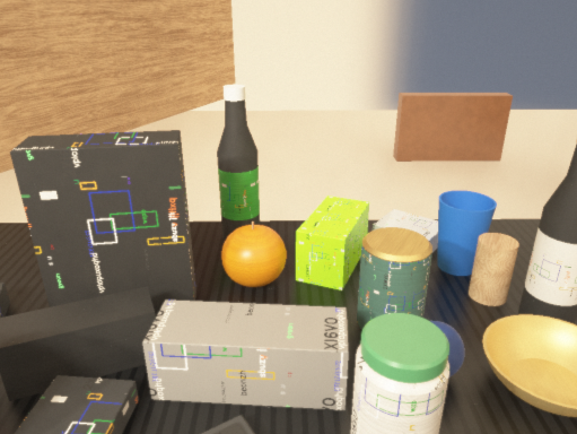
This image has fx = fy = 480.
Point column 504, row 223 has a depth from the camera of 80.4 centimeters.
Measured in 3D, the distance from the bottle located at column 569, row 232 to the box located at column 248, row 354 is 34.6 centimeters.
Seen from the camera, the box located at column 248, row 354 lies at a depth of 42.7 centimeters.
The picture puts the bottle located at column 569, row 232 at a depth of 49.2 centimeters.
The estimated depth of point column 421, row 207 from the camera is 276.0 centimeters.
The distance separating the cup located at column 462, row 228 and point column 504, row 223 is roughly 23.0 centimeters.
